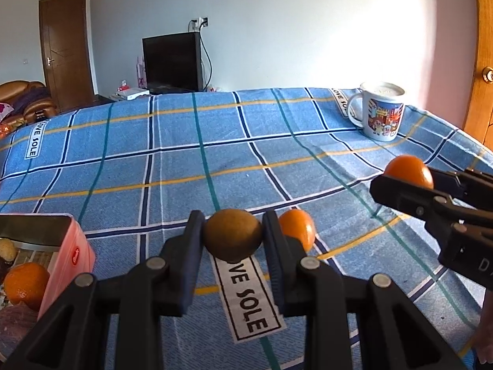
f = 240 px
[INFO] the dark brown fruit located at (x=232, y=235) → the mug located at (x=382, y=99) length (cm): 38
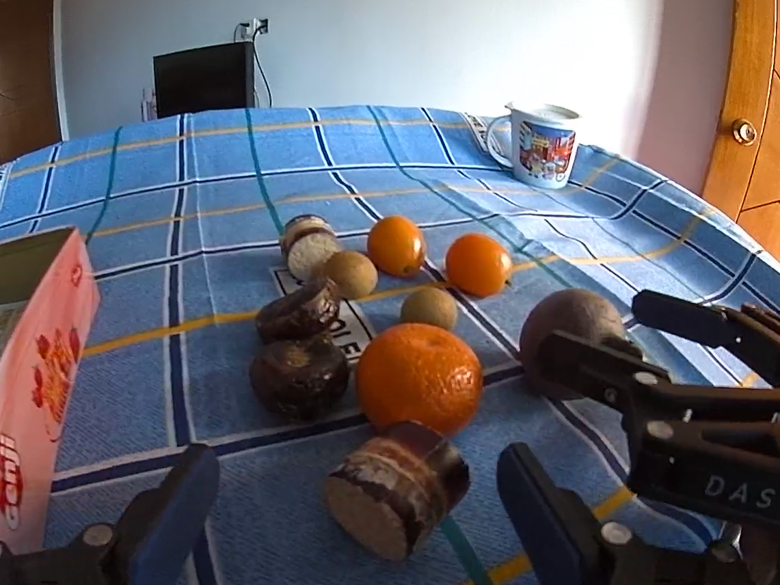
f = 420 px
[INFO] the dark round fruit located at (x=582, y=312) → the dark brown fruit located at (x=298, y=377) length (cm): 11
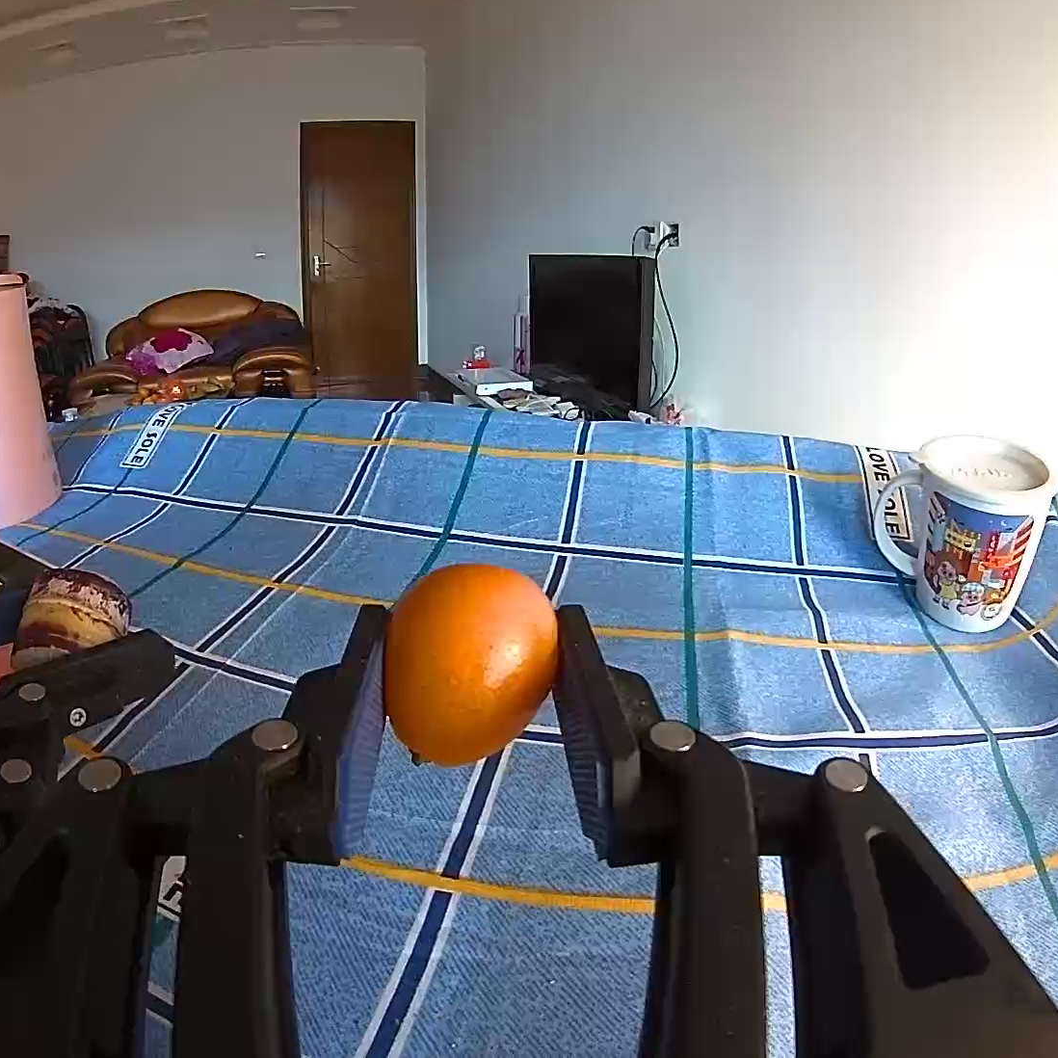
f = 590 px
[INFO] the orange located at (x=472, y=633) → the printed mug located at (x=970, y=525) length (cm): 30
